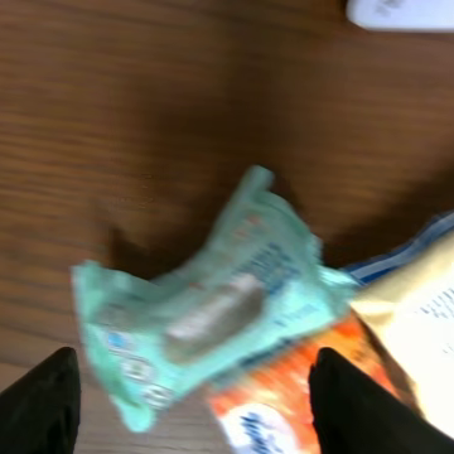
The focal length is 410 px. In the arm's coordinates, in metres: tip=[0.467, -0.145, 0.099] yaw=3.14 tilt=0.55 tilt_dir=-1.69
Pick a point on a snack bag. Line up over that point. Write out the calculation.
Snack bag: at (260, 405)
Where the gripper would land: (176, 328)
Gap right in the image ~ 0.036 m
Gap up in the image ~ -0.033 m
Image right, in the arm's axes = (cos(yaw), sin(yaw)) = (cos(3.14), sin(3.14)) = (-1.000, 0.002)
Image up, in the arm's axes = (-sin(yaw), cos(yaw)) = (-0.002, -1.000)
Move = gap right * image right + gap up * image up = 0.036 * (-1.000, 0.002) + (-0.033) * (-0.002, -1.000) = (-0.036, 0.033) m
Target = tip + move = (0.467, -0.145) + (-0.036, 0.033) = (0.431, -0.112) m
Distance to move = sqrt((-0.036)**2 + 0.033**2) = 0.049 m
Lined up before the move (within 0.02 m)? 0.049 >= 0.02, so no
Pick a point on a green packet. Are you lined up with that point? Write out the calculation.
Green packet: at (170, 327)
Where the gripper would land: (176, 328)
Gap right in the image ~ -0.002 m
Gap up in the image ~ 0.000 m
Image right, in the arm's axes = (cos(yaw), sin(yaw)) = (cos(3.14), sin(3.14)) = (-1.000, 0.002)
Image up, in the arm's axes = (-sin(yaw), cos(yaw)) = (-0.002, -1.000)
Move = gap right * image right + gap up * image up = -0.002 * (-1.000, 0.002) + 0.000 * (-0.002, -1.000) = (0.002, 0.000) m
Target = tip + move = (0.467, -0.145) + (0.002, 0.000) = (0.469, -0.145) m
Distance to move = sqrt(0.002**2 + 0.000**2) = 0.002 m
Lined up (within 0.02 m)? 0.002 < 0.02, so yes
